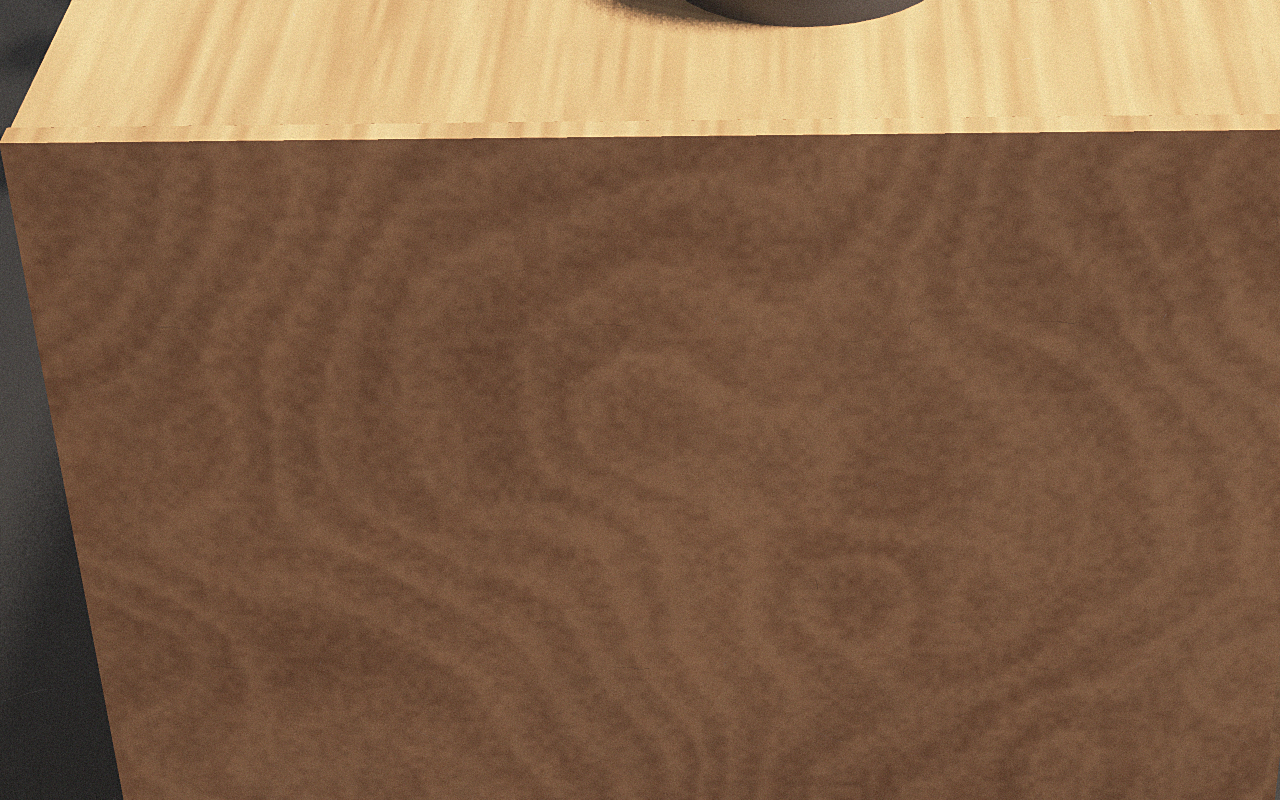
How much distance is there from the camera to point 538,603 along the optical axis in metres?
0.64

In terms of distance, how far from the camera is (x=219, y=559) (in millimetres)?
637

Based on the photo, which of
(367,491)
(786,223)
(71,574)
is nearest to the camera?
(786,223)

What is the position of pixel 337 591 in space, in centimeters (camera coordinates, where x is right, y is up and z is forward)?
(-6.9, -4.3, 64.1)

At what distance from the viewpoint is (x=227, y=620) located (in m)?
0.65

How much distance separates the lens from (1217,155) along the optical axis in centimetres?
56.7

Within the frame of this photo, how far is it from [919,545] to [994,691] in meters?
0.05

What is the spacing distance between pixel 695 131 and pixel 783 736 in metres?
0.16

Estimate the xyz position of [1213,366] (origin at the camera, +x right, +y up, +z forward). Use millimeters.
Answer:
(121, 7, 595)

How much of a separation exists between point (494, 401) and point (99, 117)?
10.3cm

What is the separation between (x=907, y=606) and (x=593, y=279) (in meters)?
0.11

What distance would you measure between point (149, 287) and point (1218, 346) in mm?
226

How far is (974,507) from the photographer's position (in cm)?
61.9

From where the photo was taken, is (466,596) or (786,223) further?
(466,596)

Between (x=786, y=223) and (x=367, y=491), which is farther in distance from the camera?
(x=367, y=491)

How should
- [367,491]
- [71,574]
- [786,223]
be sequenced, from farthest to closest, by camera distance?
[71,574] > [367,491] > [786,223]

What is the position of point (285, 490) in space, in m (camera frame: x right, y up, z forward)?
(-0.079, -0.020, 0.626)

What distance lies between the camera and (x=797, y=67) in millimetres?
594

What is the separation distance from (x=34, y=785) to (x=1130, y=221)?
0.54m

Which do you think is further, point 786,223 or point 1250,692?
point 1250,692

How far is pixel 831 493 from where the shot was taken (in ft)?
2.03

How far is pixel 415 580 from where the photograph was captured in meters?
0.64

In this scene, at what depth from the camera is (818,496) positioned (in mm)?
619
